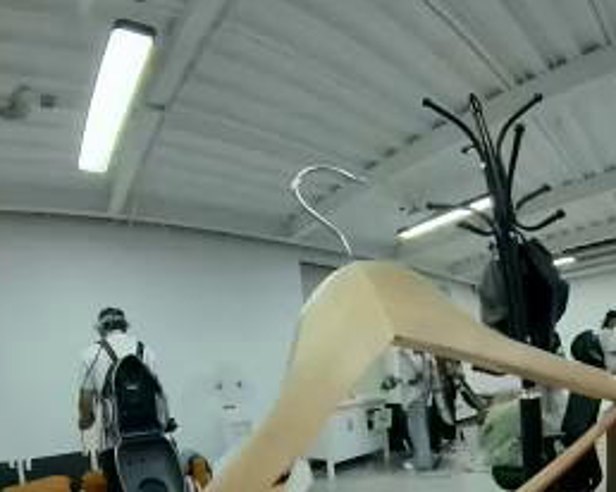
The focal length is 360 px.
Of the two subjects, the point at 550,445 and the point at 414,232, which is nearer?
the point at 550,445

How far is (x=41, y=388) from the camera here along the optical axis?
2487mm

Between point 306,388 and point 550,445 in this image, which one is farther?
point 550,445

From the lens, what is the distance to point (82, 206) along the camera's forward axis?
3.100 meters

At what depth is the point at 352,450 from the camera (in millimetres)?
3426

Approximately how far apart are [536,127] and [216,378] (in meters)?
3.686

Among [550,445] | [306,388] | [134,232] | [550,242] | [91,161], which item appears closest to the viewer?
[306,388]

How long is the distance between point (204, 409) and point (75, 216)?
7.288ft

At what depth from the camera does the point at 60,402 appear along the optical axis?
2.513 meters

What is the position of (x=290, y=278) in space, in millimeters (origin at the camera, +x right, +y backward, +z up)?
(-212, -4315, -369)

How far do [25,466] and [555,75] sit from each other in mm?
4746

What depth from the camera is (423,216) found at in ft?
14.729

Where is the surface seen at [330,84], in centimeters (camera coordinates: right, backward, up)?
(14.5, -255.3, 110.4)

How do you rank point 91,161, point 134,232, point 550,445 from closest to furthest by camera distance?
point 550,445 → point 91,161 → point 134,232

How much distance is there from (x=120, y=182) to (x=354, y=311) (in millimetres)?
3135

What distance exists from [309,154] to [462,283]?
3.759 meters

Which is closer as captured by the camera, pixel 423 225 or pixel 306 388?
pixel 306 388

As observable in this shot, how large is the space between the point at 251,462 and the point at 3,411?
343.6 cm

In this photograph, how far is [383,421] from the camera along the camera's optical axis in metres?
3.781

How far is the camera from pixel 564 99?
254.3cm

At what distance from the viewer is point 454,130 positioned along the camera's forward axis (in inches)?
111.30

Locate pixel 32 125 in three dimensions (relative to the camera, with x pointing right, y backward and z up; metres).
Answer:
(-1.872, -2.305, 0.967)

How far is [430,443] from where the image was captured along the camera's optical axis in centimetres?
324.0
